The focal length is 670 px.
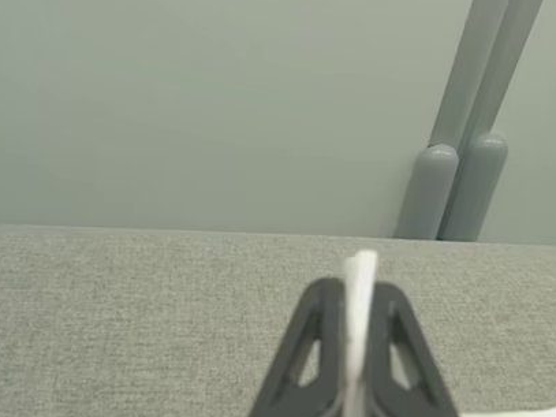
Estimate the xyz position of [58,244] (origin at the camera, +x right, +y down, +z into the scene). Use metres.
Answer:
(-0.077, 0.013, 0.243)

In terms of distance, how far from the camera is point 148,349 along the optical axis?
202mm

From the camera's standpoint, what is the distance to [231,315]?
220 millimetres

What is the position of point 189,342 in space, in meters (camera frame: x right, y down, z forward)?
(-0.027, 0.042, 0.207)

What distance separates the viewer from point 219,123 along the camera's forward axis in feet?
1.72

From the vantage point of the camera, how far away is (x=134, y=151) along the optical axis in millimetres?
530

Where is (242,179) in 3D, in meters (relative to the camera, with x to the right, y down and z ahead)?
(-0.028, -0.024, 0.559)

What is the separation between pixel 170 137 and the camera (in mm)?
526

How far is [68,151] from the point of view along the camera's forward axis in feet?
1.71

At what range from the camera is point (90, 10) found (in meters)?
0.46

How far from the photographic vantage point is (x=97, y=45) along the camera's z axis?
1.557 ft

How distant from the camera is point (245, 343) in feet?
0.69
